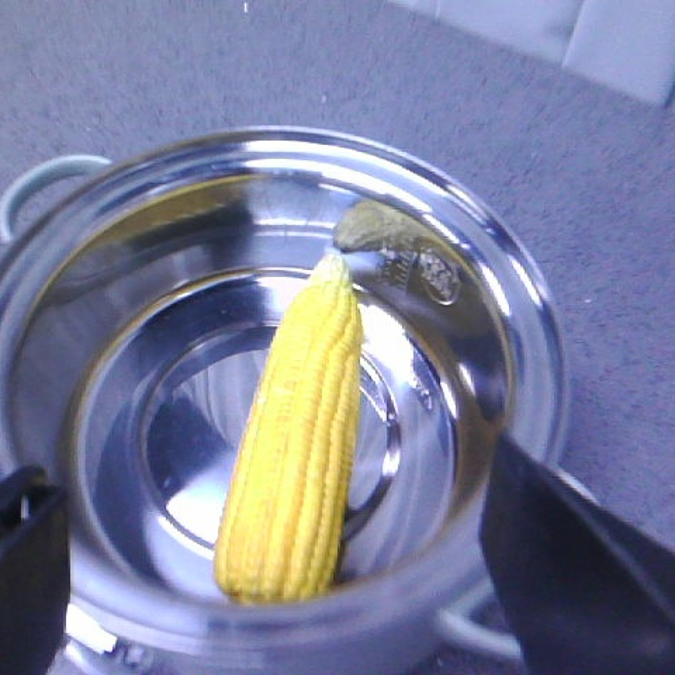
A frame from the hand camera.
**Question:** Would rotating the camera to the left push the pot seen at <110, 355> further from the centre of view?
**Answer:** No.

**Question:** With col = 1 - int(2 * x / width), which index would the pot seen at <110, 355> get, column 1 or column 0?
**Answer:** Column 1.

